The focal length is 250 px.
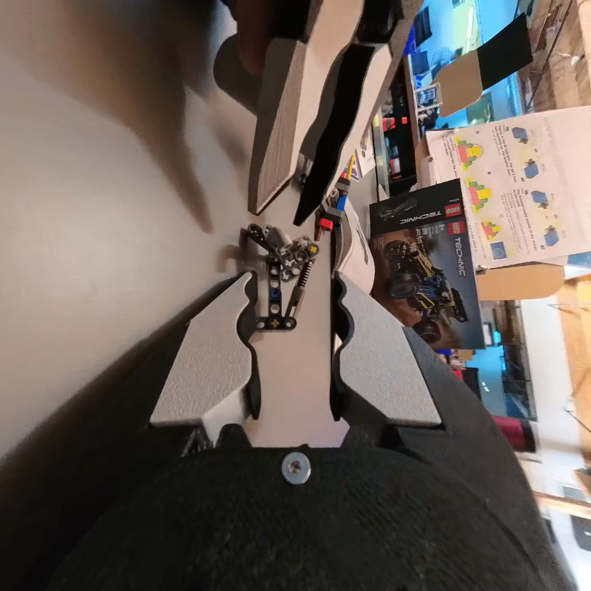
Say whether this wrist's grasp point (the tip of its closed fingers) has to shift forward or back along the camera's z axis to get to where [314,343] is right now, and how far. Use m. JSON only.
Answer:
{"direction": "forward", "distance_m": 0.066}

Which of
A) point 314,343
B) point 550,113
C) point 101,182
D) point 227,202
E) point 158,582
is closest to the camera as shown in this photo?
point 158,582

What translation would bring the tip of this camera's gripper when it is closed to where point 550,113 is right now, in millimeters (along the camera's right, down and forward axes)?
(491, -337, 326)

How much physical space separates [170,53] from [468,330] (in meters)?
0.403

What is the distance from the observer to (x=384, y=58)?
131 mm

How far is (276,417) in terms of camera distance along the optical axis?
0.163 metres

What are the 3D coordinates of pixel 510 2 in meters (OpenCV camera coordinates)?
(3.877, -5.279, 4.464)

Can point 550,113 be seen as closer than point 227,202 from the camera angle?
No

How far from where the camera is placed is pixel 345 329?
0.100m

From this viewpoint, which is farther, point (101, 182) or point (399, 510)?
point (101, 182)

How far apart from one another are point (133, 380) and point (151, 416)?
15mm

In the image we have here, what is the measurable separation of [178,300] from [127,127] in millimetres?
72

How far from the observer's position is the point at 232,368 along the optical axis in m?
0.075

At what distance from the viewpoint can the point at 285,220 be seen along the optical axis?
19.8 cm

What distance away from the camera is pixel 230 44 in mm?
113

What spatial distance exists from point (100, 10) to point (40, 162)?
0.071m

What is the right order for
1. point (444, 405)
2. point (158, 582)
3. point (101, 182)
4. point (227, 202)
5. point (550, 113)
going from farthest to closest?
point (550, 113), point (227, 202), point (101, 182), point (444, 405), point (158, 582)

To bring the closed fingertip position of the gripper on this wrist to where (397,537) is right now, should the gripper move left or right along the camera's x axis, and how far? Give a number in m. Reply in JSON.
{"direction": "right", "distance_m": 0.017}

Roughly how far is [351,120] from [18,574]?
21.1 centimetres

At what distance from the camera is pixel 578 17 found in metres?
3.919

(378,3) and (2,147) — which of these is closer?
(2,147)

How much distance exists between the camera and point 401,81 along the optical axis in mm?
1812

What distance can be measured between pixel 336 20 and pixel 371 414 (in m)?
0.137

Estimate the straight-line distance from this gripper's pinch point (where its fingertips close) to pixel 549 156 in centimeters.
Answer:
62.7

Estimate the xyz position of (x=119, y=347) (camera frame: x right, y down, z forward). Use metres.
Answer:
(-0.064, 0.019, 0.090)

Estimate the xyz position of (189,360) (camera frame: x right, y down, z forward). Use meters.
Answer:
(-0.033, 0.020, 0.078)

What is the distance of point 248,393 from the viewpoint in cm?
7.2
